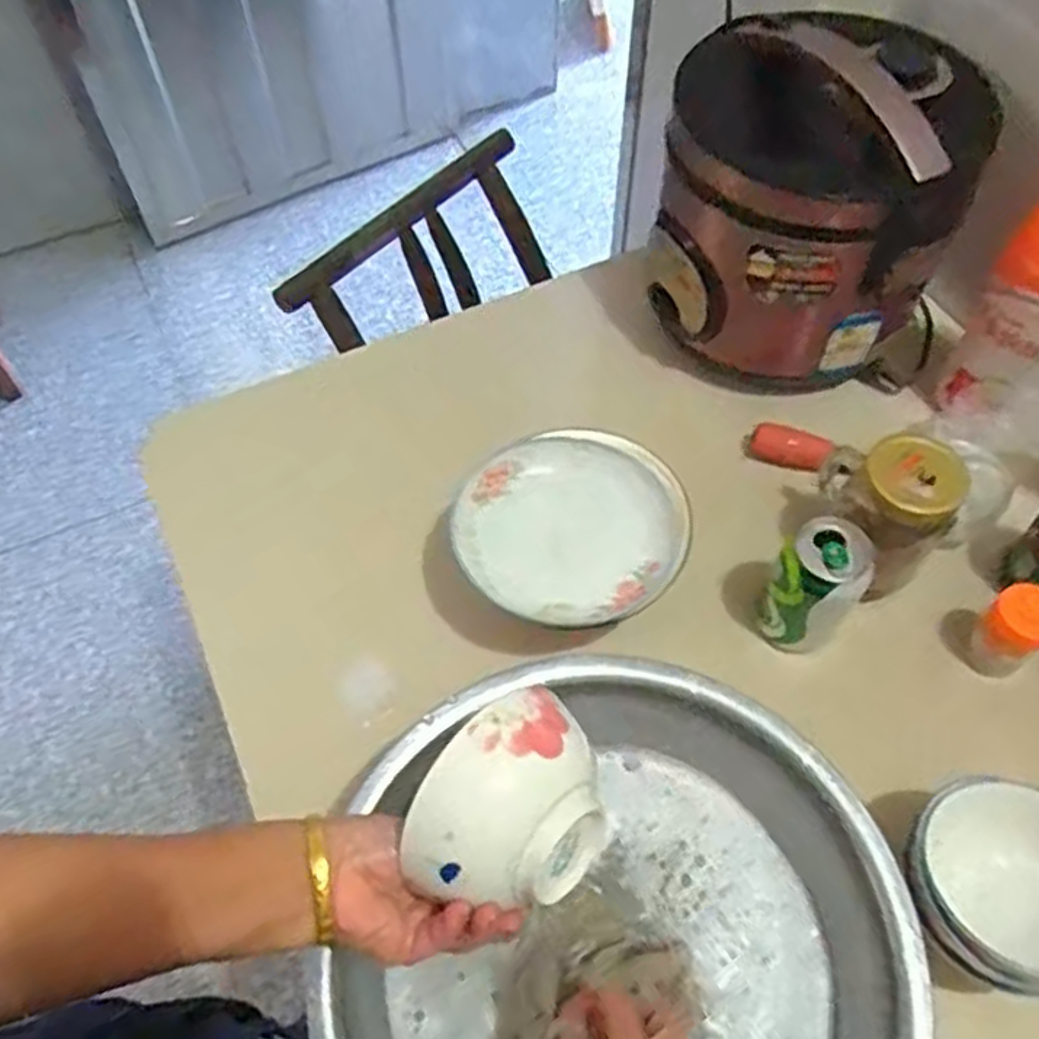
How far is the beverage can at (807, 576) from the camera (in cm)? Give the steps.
Endpoints: (843, 519), (789, 653)
Actual span ≈ 11.2 cm
Span in pixels = √((843 - 789)² + (653 - 519)²) = 144 px
Focal length ≈ 880 px
Distance = focal length · actual span / span in pixels = 880 · 11.2 / 144 = 68.4 cm
